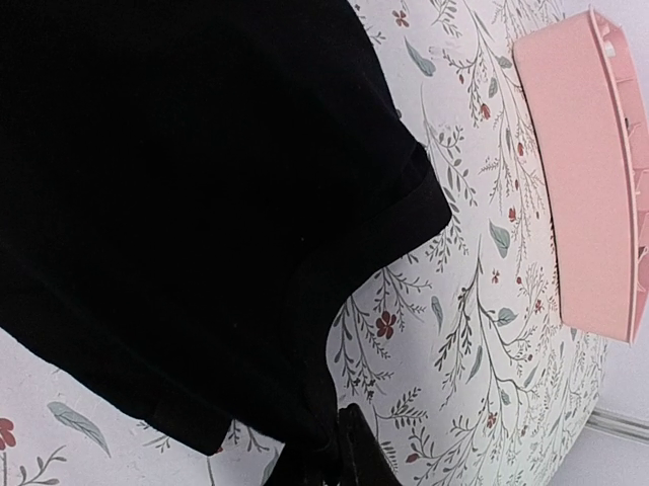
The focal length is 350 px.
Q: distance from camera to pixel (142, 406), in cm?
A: Roughly 10.2 centimeters
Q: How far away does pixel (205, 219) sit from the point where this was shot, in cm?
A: Roughly 11.4 centimeters
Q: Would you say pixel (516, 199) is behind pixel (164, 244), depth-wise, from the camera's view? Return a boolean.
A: True
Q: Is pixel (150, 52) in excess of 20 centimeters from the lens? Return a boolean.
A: False
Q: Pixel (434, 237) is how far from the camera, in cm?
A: Roughly 18.4 centimeters
